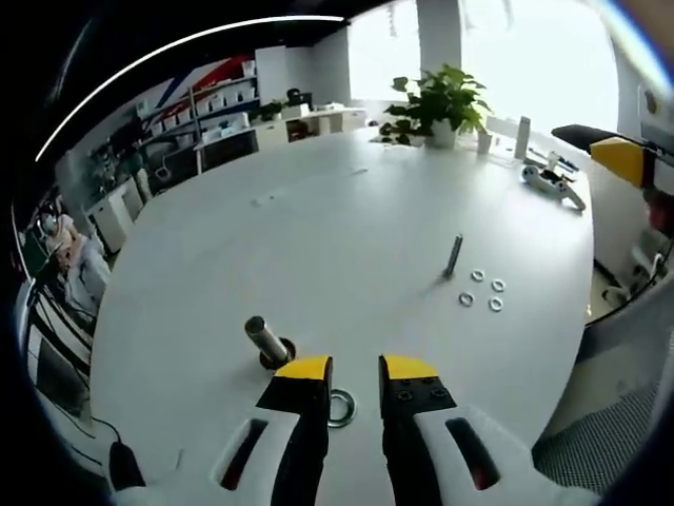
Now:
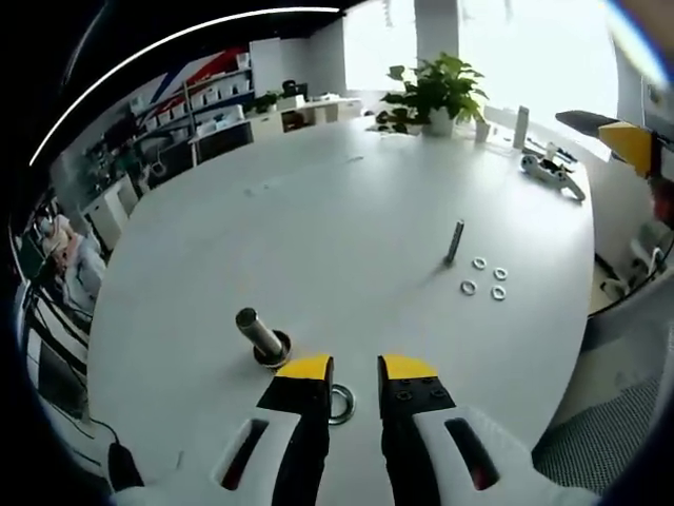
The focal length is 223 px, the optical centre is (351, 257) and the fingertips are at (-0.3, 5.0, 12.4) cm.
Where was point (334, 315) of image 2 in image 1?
[338, 324]
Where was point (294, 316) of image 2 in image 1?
[299, 325]
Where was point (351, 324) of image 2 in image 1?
[354, 332]
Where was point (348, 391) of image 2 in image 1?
[350, 396]
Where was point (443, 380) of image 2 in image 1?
[444, 381]
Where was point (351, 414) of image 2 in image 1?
[351, 419]
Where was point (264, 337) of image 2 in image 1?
[271, 344]
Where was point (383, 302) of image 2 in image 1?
[385, 311]
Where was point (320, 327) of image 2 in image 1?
[324, 335]
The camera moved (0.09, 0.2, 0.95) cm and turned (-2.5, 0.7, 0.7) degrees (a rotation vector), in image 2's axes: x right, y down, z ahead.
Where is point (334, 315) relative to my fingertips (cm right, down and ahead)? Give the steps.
Same point in image 1: (338, 324)
Lens distortion: small
With the camera's turn undone = (338, 324) rotated by (2.5, -0.7, -0.7) degrees = (336, 314)
Disparity in x = 336 - 334 = 2 px, too small to triangulate
Estimated depth ≈ 20.9 cm
Right of the camera ≈ -1.7 cm
Down from the camera ≈ 5.6 cm
Offset = (right, down, depth) - fingertips = (-1.7, 5.6, 20.9) - (-0.3, 5.0, 12.4) = (-1.4, 0.6, 8.5) cm
Would the fingertips close on that exact spot? no
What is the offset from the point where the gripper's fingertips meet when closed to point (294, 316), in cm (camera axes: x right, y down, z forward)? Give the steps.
Same point in image 1: (299, 325)
Lens distortion: small
With the camera's turn undone = (299, 325) rotated by (2.5, -0.7, -0.7) degrees = (298, 315)
Disparity in x = 298 - 294 = 4 px, too small to triangulate
Estimated depth ≈ 21.0 cm
Right of the camera ≈ -5.7 cm
Down from the camera ≈ 5.9 cm
Offset = (right, down, depth) - fingertips = (-5.7, 5.9, 21.0) - (-0.3, 5.0, 12.4) = (-5.4, 0.9, 8.6) cm
Would the fingertips close on that exact spot? no
